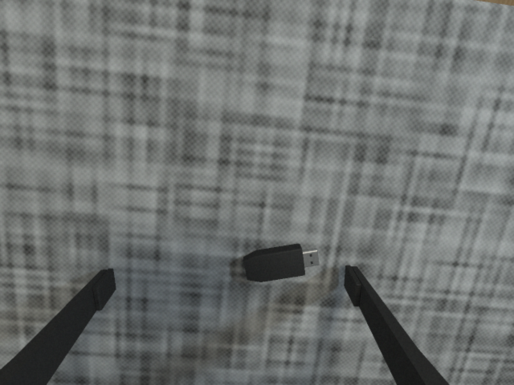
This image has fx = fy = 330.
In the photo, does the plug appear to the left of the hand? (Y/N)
N

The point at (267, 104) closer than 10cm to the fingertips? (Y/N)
Y

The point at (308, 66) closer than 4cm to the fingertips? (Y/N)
N

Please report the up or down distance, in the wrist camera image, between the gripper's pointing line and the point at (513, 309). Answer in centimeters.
2.3cm down

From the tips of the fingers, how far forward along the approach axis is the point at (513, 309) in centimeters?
approximately 0.6cm

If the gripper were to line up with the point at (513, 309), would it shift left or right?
right

